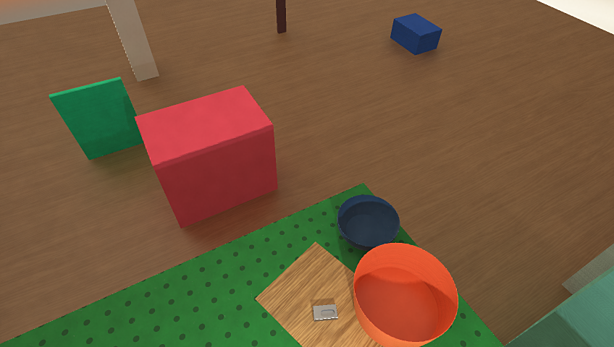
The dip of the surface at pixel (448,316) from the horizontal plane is 83 degrees.
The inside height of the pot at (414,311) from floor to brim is 0.114 meters.
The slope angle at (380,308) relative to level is 0 degrees.
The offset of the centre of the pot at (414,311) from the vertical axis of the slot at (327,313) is 0.192 meters.
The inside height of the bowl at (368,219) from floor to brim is 0.063 meters.
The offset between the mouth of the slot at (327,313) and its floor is 0.008 meters.
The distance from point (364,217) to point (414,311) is 0.323 meters.
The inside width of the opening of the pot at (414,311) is 0.258 meters.
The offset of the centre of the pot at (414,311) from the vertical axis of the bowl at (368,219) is 0.249 meters.
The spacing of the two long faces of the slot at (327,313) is 0.018 meters.
